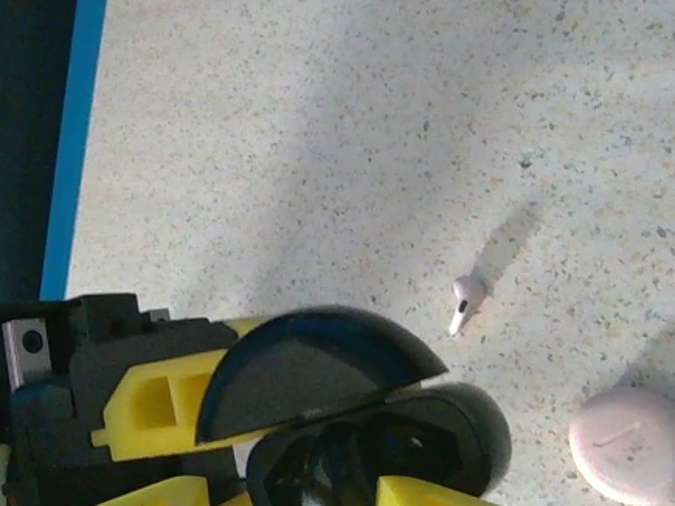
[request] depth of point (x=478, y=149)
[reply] 33.8 cm
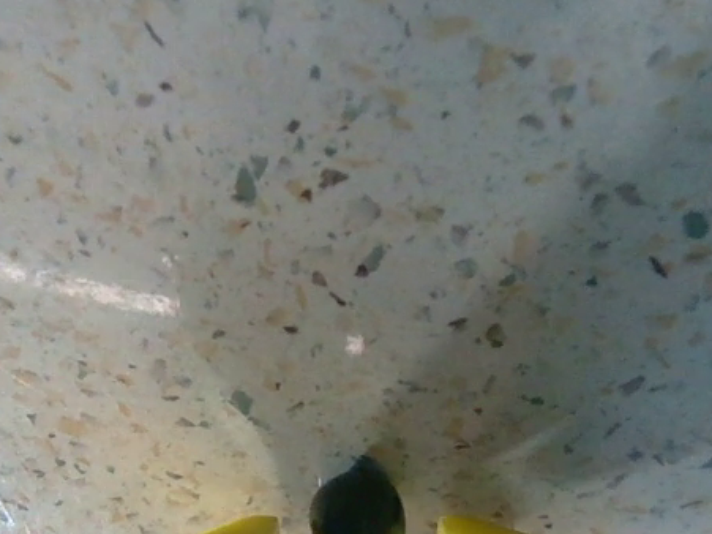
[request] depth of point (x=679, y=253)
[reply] 6.8 cm
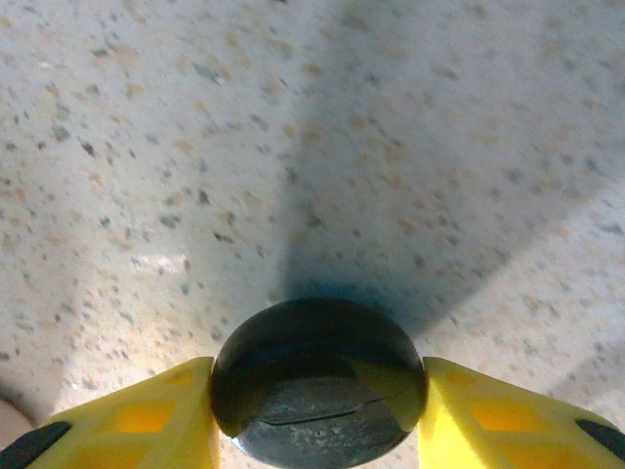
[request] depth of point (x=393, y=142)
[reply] 7.5 cm
